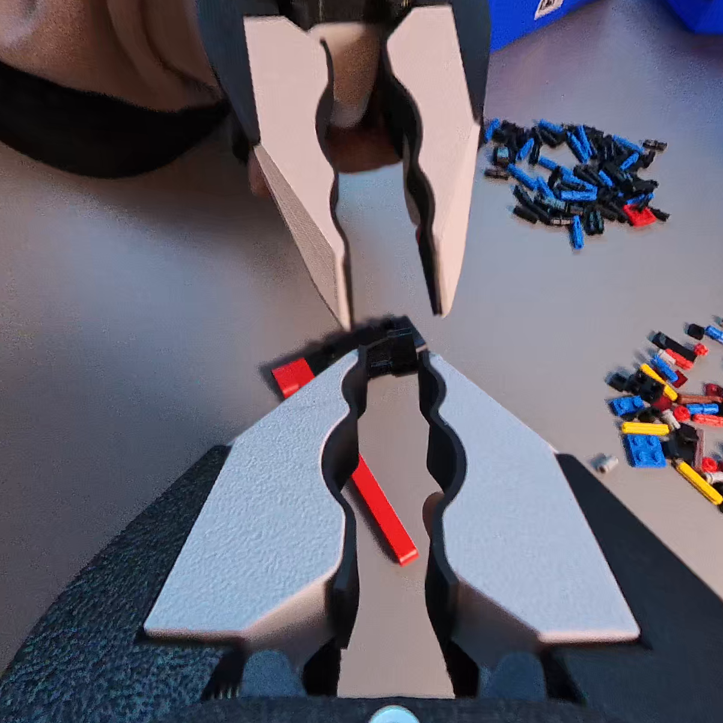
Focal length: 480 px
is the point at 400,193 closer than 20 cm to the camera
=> no
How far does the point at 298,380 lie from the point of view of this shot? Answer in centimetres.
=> 22.0
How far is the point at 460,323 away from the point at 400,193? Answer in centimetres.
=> 9.9
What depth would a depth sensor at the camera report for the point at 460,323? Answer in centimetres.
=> 25.3
